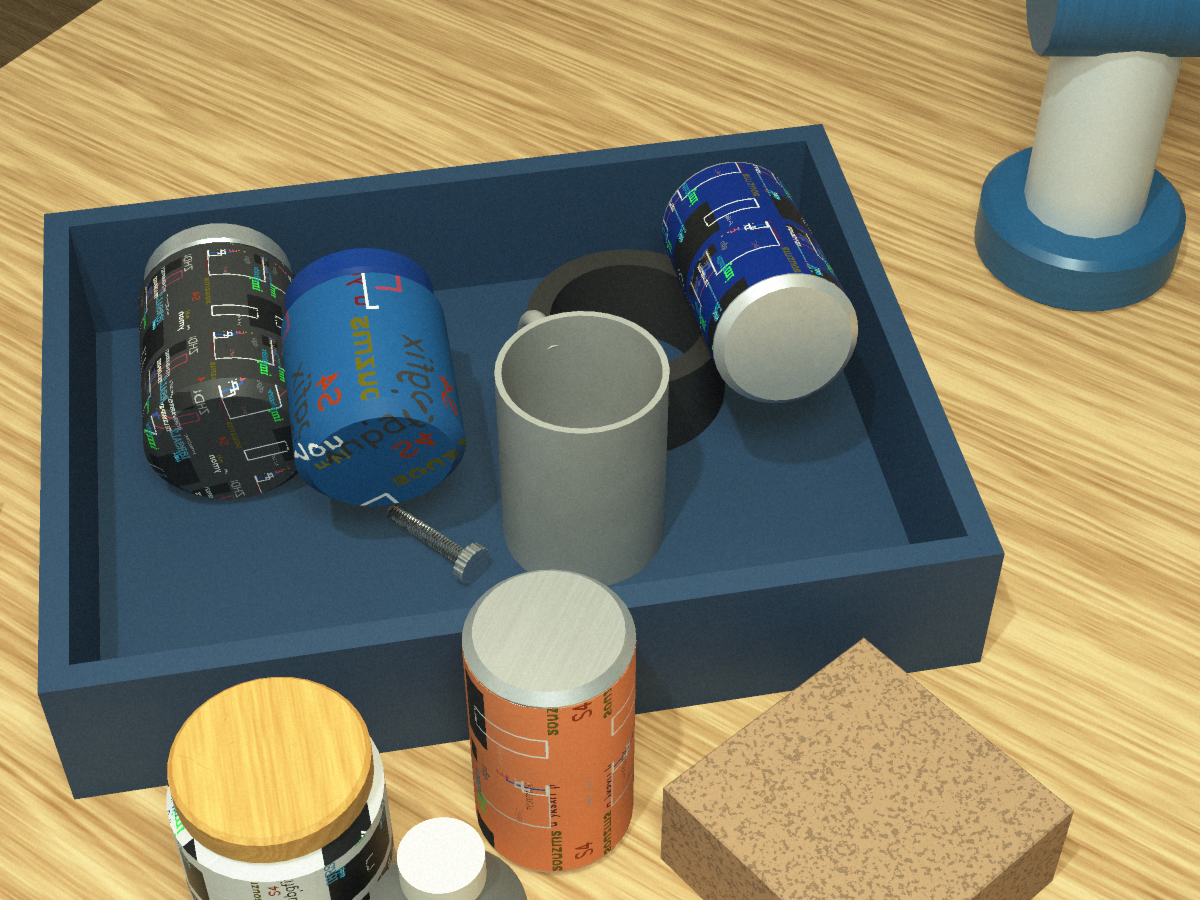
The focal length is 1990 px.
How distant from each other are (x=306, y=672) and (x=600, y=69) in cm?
51.9

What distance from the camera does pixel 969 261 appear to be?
3.539 feet

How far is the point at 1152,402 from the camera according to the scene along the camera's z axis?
100.5 cm

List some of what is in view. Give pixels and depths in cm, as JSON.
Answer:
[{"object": "can", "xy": [758, 283], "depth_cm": 86.3}, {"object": "jar", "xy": [370, 379], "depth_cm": 85.3}]

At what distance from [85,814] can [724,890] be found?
0.891ft

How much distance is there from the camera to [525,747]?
2.464ft

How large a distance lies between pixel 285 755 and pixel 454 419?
212 mm

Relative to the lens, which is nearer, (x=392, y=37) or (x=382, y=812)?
(x=382, y=812)

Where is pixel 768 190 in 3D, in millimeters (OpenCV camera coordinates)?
(79, -122, 936)

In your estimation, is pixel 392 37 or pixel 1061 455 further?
pixel 392 37

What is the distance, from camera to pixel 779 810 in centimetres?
77.6

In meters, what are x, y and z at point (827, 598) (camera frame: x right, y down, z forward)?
(0.096, 0.063, 0.838)

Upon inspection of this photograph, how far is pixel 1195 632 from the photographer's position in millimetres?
903

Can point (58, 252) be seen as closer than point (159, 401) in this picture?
No

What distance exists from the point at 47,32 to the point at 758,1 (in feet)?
4.967

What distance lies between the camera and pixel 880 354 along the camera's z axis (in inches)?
37.12

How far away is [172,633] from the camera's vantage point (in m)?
0.900

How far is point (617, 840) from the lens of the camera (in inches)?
32.28
